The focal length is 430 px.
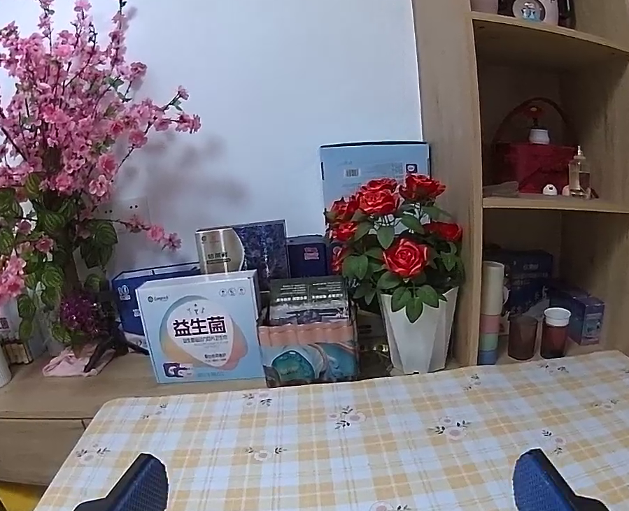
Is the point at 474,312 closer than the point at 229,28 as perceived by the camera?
Yes

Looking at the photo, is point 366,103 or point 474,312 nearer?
point 474,312

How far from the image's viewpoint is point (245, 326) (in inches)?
36.15

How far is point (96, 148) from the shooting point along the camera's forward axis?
0.901 metres

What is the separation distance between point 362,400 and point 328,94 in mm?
777

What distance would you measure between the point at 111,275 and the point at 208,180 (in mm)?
414

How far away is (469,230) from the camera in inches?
31.84

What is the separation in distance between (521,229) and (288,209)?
0.656 metres

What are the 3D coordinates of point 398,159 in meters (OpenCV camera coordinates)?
(0.205, -0.245, 1.046)

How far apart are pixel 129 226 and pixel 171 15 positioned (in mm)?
616

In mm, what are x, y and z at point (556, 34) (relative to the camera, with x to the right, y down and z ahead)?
(482, -486, 710)

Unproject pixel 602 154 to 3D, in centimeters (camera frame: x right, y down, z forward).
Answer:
(70.5, -28.6, 88.9)

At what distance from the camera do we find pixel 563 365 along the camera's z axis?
81.2cm

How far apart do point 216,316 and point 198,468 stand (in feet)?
1.240

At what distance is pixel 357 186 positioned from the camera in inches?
41.87

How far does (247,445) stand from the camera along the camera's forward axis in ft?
2.128

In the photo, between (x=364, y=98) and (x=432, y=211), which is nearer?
(x=432, y=211)

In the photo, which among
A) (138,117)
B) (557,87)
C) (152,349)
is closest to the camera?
(138,117)

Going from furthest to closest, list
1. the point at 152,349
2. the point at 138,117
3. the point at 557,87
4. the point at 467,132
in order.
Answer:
the point at 557,87 > the point at 152,349 > the point at 138,117 > the point at 467,132

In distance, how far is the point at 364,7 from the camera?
104.7cm

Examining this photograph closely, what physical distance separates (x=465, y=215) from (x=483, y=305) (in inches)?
7.78

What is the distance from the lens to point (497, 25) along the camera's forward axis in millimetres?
720

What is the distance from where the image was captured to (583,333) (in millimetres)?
933
